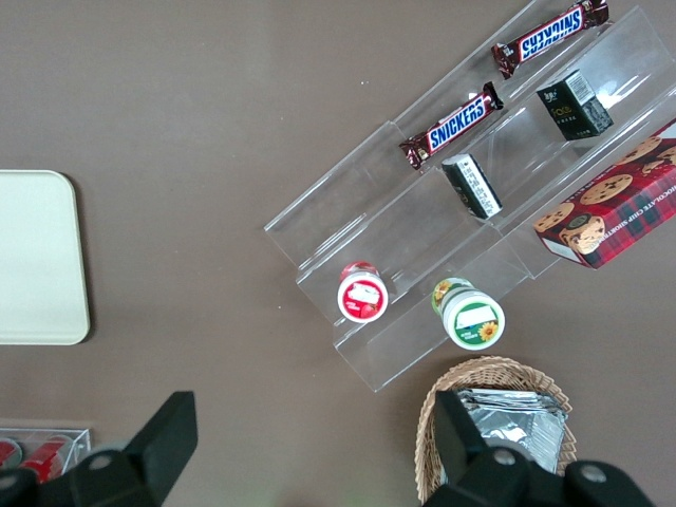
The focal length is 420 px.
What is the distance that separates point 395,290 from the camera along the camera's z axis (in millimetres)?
570

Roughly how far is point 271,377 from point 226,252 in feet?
0.666

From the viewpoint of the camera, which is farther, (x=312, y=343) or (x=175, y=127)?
(x=312, y=343)

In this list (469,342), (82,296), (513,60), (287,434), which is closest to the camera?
(469,342)

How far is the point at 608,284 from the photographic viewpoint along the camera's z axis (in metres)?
0.625

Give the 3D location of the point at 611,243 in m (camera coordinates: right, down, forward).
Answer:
(0.227, -0.006, 0.360)

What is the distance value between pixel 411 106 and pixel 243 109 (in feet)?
0.740

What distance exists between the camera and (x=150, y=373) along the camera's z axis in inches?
25.18

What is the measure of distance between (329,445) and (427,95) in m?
0.540

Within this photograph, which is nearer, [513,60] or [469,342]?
[469,342]

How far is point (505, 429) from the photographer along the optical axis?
0.579 metres

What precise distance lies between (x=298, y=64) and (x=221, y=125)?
13.0 cm

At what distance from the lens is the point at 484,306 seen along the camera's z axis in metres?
0.368

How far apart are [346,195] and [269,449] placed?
414mm

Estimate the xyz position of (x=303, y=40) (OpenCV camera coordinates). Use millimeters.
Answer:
(-53, -273, 547)

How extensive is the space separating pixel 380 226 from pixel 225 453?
1.412 ft

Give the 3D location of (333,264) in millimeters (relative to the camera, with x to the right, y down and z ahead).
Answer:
(-16, 20, 581)

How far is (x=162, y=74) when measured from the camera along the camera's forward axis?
0.553m

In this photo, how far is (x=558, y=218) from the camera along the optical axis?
0.411m

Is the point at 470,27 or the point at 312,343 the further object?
the point at 312,343

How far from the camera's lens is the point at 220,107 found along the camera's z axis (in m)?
0.562

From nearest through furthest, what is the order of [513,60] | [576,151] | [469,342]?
1. [469,342]
2. [513,60]
3. [576,151]

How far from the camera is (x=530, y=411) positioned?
573 mm
